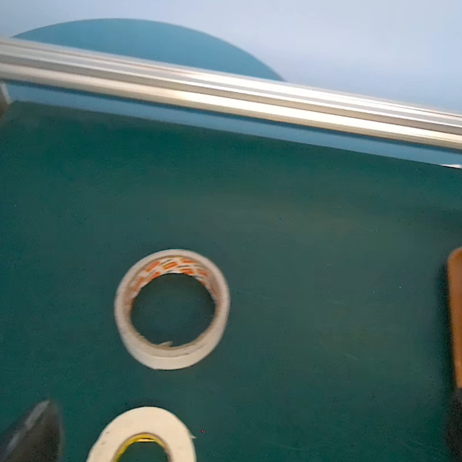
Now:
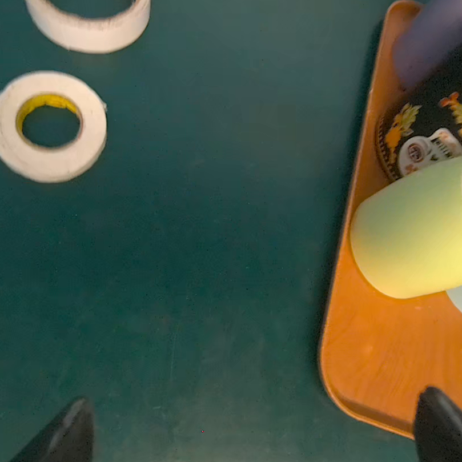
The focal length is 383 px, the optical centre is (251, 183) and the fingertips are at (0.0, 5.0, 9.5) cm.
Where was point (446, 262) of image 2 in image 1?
out of view
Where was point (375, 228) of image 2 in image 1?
out of view
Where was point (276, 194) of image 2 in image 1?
out of view
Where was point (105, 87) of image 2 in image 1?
[191, 412]
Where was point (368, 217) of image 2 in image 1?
out of view
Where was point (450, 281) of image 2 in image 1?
out of view
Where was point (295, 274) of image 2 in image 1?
out of view
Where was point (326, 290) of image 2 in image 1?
out of view
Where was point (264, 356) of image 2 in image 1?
out of view
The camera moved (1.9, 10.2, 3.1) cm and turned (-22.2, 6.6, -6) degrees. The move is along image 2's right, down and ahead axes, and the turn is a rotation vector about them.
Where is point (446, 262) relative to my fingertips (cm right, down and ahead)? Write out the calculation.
In image 1: out of view, so can't triangulate
Depth by eye ≈ 23.9 cm
Right of the camera ≈ 12.2 cm
Down from the camera ≈ 4.6 cm
From the fingertips = (right, down, depth) - fingertips = (12.2, 4.6, 23.9) - (0.0, 5.0, 9.5) = (12.2, -0.4, 14.4) cm
Between the fingers? no
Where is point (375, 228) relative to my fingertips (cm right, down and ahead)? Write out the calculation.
In image 1: out of view, so can't triangulate
Depth by eye ≈ 27.9 cm
Right of the camera ≈ 9.0 cm
Down from the camera ≈ 3.1 cm
From the fingertips = (right, down, depth) - fingertips = (9.0, 3.1, 27.9) - (0.0, 5.0, 9.5) = (9.0, -1.9, 18.4) cm
Between the fingers? no
